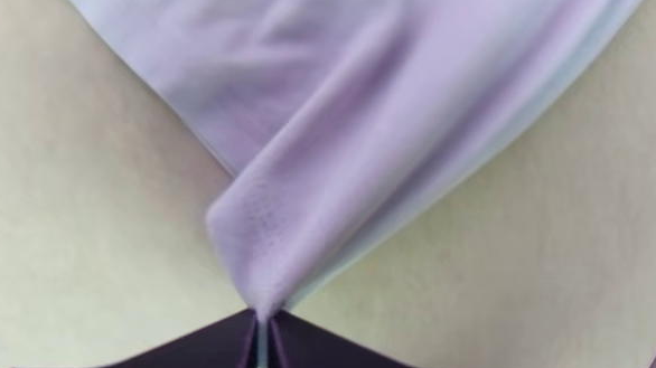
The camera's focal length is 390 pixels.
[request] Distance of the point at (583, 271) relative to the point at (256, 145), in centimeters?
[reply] About 17.5 centimeters
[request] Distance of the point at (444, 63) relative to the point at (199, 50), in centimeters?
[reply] About 9.6 centimeters
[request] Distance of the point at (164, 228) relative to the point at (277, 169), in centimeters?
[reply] About 4.4 centimeters
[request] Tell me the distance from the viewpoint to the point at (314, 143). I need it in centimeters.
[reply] About 13.5 centimeters
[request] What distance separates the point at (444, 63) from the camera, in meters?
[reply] About 0.149 meters
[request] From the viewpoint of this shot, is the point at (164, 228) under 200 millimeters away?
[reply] Yes
